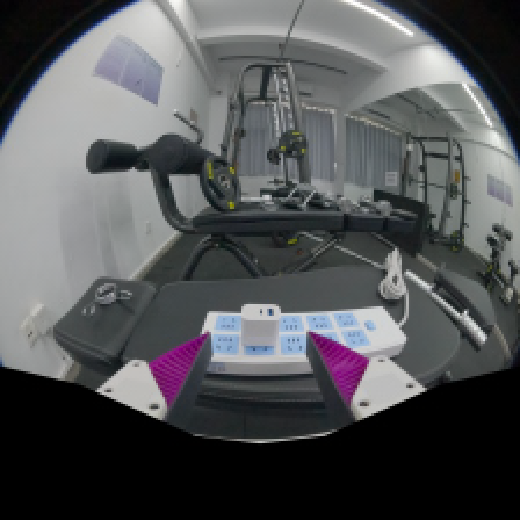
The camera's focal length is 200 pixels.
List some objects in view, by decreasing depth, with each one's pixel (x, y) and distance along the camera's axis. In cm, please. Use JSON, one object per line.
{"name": "gray curtain", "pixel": [372, 152], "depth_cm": 405.4}
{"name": "gray curtain", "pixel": [319, 126], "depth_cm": 382.6}
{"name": "black weight plate", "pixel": [293, 142], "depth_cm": 181.3}
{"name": "black weight plate", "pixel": [219, 182], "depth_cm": 78.9}
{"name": "black weight bench", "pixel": [170, 154], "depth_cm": 52.3}
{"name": "white coiled cable", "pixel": [393, 286], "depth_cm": 35.4}
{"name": "white power strip", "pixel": [367, 333], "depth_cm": 24.9}
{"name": "white charger", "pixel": [261, 323], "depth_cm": 22.1}

